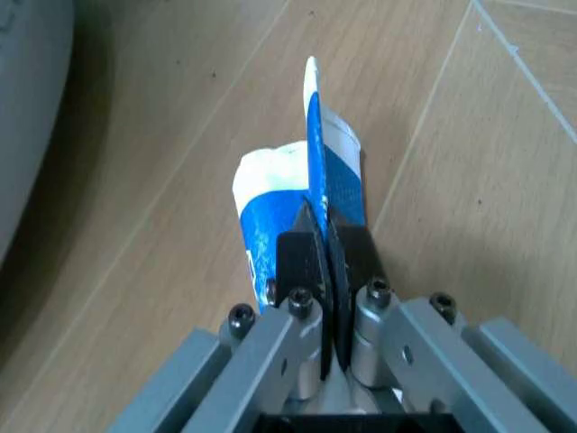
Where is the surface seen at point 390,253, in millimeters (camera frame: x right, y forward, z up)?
(59, 163, -15)

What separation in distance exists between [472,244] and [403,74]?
0.105 m

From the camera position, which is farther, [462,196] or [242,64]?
[242,64]

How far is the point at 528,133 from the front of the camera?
0.172m

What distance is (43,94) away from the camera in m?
0.200

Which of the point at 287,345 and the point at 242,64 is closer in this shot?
the point at 287,345

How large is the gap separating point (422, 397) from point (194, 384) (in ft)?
0.185

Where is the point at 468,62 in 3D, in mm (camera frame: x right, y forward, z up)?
(127, 201, 81)

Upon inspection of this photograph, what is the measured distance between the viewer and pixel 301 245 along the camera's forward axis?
10.8 centimetres

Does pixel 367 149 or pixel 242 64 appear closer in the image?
pixel 367 149

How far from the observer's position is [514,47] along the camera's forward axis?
0.197m

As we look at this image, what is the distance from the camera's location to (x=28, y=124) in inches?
7.31

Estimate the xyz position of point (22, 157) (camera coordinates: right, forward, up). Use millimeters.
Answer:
(-163, 181, 28)

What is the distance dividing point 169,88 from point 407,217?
0.212m

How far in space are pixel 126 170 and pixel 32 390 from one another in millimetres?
123

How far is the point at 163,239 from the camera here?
19.8 centimetres

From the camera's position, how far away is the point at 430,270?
155 millimetres

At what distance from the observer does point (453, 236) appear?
160 mm

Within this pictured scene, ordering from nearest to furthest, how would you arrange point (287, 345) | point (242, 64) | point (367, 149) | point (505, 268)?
point (287, 345) → point (505, 268) → point (367, 149) → point (242, 64)

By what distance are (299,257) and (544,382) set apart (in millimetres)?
68

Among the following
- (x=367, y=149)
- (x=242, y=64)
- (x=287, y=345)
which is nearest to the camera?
(x=287, y=345)

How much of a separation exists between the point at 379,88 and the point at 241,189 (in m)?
0.121

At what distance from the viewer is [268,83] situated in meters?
0.235
